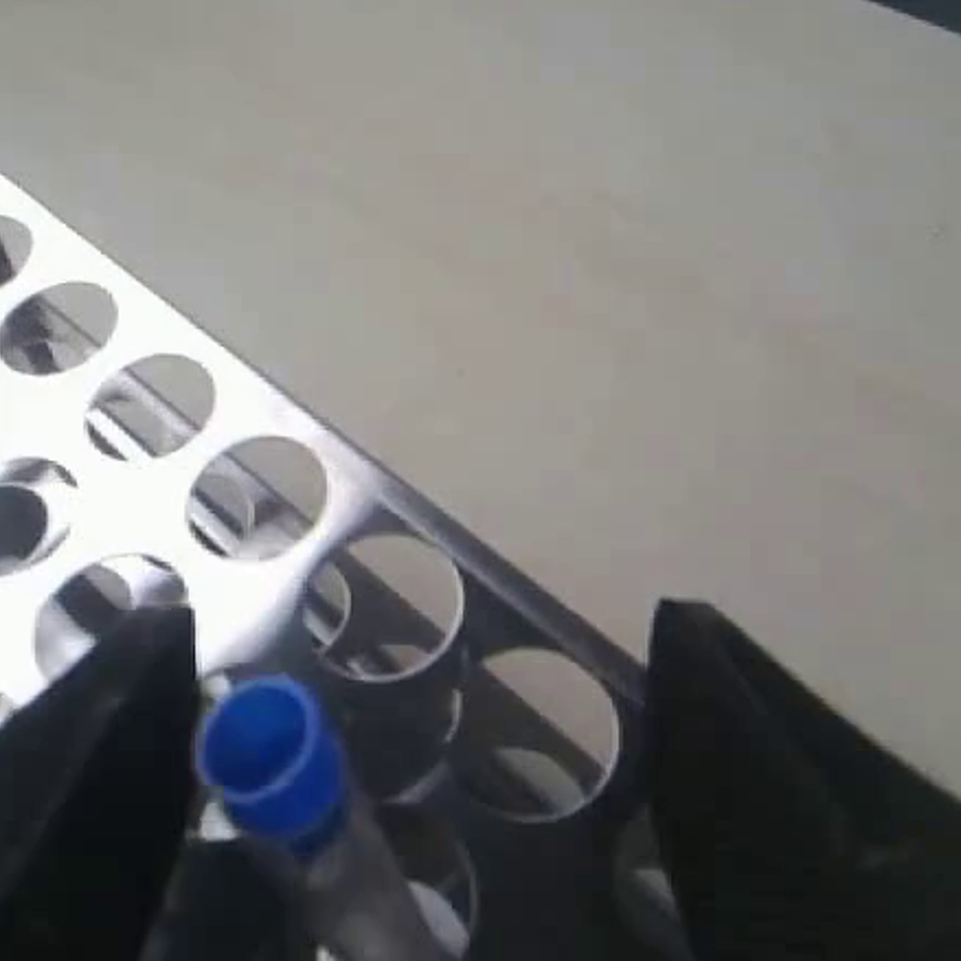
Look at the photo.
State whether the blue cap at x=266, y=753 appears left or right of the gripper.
Left for the blue cap at x=266, y=753.

